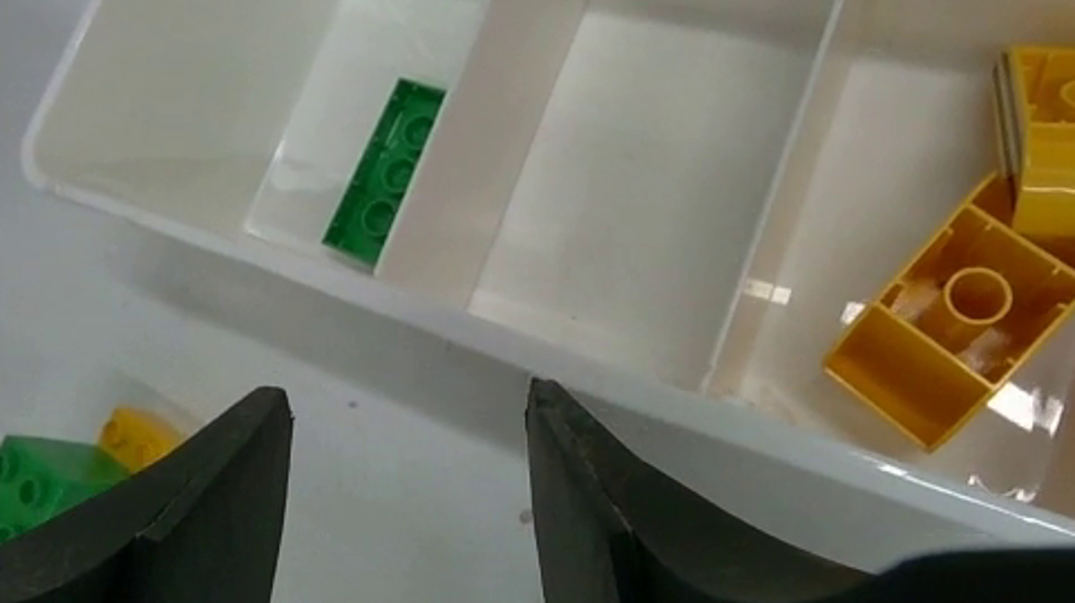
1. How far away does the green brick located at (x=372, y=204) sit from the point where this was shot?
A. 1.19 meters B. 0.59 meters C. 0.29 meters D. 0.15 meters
C
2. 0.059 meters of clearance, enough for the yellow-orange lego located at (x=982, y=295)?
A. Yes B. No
A
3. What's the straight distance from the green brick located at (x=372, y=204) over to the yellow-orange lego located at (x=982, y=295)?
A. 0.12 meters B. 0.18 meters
B
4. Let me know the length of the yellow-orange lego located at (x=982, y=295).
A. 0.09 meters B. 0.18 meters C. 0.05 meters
C
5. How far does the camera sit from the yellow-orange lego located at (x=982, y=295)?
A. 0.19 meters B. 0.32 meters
A
